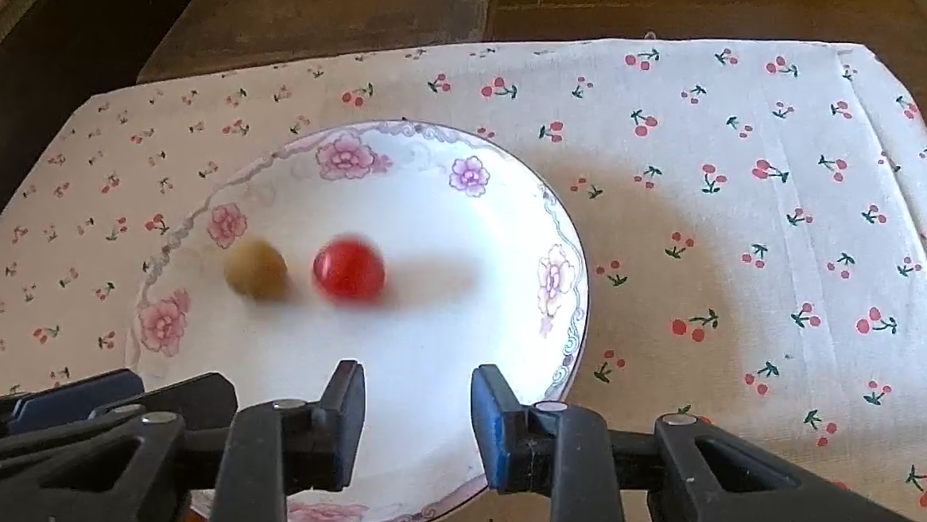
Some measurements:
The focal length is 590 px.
From the middle of the image, which direction, left or right, should a sideways sweep go so that it reaches the border having never met the white cherry-print cloth seen at 786,281?

Left

Someone sees this photo reflected in a mirror. Which half, left or right, should they look at to find the part of the white cherry-print cloth seen at 786,281?

Left

